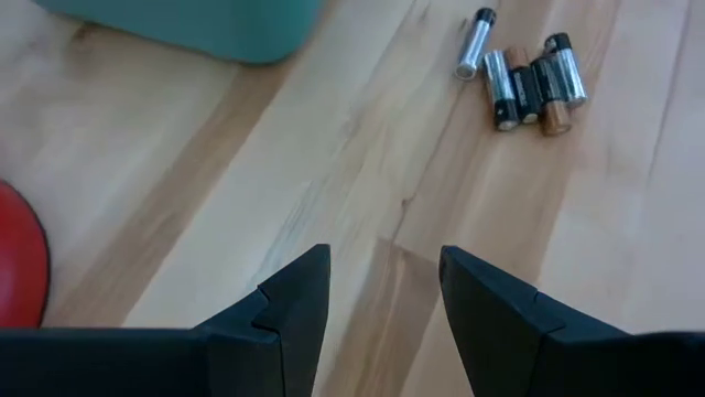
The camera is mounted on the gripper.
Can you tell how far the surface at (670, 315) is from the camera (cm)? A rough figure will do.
Close to 18 centimetres.
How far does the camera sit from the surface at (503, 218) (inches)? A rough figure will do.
About 8 inches.
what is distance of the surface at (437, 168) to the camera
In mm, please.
That's 201 millimetres.
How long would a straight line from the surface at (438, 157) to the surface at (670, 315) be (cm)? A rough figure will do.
Just about 14 centimetres.
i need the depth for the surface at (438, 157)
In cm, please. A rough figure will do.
Somewhere near 20 centimetres.
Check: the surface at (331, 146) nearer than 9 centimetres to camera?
No
